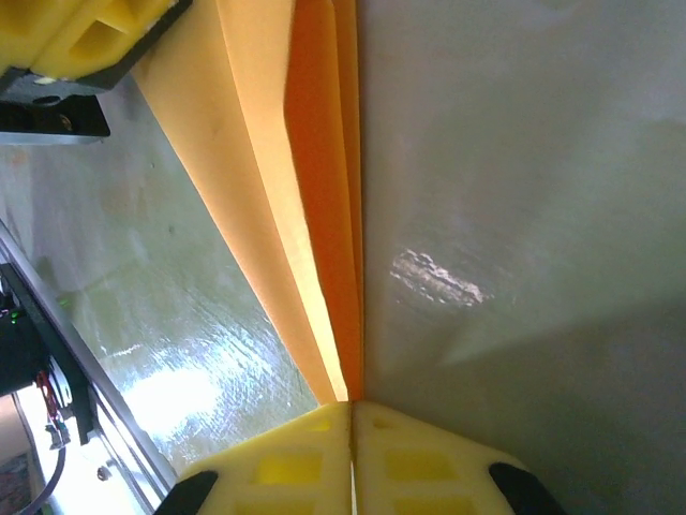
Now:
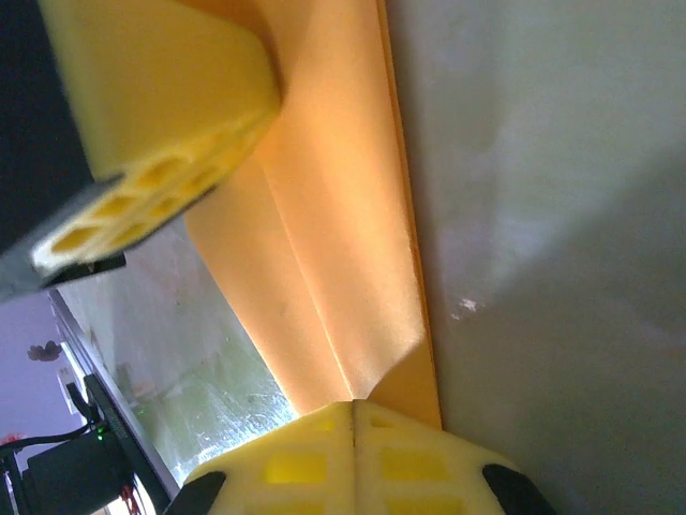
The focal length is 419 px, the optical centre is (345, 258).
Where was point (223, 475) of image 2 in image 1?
on the gripper
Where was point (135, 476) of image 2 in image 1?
[52, 361]
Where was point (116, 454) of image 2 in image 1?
[31, 338]
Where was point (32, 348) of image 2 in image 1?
out of view
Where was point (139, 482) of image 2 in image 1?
[57, 367]
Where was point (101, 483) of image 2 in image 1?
[13, 369]
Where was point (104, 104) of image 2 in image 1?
out of view
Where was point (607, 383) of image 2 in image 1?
[497, 85]
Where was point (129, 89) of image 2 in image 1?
out of view
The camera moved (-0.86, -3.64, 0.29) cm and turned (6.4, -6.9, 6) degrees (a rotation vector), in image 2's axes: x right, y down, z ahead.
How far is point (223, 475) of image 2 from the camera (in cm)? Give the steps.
Same point in image 1: it moves with the camera, so can't triangulate
Estimated depth ~ 6.3 cm
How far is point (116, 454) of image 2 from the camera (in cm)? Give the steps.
Same point in image 1: (31, 338)
Lens distortion: small
Without the rotation = (31, 338) rotated by (-6.4, 6.9, -6) degrees = (107, 408)
Shift in y = 408 - 454 = -46 px
Pixels from centre = 408 - 258 = 150 px
Depth = (focal length * move down - pixels from centre * move ahead) / shift = (419 * (-3.64) - 150 * 0.29) / (-46) = (-1525.16 - 43.5) / (-46) = -1568.66 / (-46) = 34.1 cm
